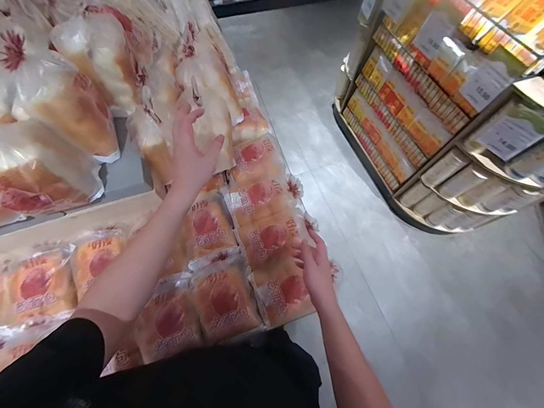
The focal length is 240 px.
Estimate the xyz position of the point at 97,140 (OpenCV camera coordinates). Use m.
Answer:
(-0.391, -0.143, 0.533)

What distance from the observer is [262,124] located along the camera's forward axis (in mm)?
822

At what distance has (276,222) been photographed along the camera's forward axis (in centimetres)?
64.5

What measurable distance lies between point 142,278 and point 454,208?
154.3cm

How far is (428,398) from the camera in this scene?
126.8cm

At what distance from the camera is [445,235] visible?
5.119 ft

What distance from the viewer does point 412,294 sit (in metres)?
1.48

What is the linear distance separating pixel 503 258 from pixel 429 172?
75.4 cm

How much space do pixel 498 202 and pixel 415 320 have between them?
78.1cm

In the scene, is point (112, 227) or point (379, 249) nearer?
point (112, 227)

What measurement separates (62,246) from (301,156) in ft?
4.83

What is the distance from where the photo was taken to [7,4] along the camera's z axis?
1.430 feet

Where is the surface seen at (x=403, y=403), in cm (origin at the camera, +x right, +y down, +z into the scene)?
(71.4, 108.3, 129.1)

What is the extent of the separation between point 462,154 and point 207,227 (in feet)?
3.94

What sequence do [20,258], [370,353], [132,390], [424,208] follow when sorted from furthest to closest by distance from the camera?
[424,208] → [370,353] → [20,258] → [132,390]

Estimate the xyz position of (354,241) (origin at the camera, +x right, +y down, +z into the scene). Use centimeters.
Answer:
(56.0, 25.6, 162.0)

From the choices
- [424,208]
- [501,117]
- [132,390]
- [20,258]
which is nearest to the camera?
[132,390]

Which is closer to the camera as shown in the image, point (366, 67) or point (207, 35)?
point (207, 35)

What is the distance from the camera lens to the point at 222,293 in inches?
22.35

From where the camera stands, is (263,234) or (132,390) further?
(263,234)

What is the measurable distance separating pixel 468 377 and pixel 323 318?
142.8 centimetres

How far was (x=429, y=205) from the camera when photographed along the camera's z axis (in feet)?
4.78

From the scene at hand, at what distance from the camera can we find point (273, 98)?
81.03 inches
